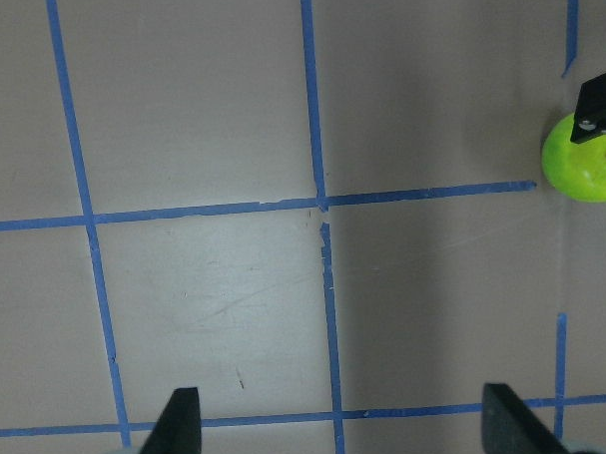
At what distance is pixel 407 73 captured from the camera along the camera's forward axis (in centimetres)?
43.6

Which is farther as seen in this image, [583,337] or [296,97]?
[583,337]

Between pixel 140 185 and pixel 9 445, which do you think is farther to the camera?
pixel 9 445

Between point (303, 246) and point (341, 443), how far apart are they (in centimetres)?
23.0

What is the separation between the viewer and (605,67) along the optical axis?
43.0cm

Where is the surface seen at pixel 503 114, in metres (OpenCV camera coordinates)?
(0.191, -0.107, 0.441)

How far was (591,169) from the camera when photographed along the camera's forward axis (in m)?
0.389

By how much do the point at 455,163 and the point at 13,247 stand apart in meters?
0.457

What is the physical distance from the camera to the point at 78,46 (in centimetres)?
43.7

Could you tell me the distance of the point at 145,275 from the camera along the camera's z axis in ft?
1.578

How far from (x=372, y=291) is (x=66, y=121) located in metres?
0.349

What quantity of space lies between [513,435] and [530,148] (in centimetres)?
38.5

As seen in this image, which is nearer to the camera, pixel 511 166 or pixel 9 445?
pixel 511 166

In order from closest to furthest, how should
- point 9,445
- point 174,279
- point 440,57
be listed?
point 440,57 < point 174,279 < point 9,445

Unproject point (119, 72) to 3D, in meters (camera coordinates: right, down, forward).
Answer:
(-0.175, -0.147, 0.441)

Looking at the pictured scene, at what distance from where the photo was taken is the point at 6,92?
0.447m

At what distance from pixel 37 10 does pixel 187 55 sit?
14.5cm

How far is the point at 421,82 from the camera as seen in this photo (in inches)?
17.20

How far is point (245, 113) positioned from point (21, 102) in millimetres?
218

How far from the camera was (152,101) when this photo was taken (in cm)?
44.6

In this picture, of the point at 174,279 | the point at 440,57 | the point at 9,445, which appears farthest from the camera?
the point at 9,445

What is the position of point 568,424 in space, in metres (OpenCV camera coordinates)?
(0.291, 0.216, 0.504)

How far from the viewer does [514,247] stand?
0.466m
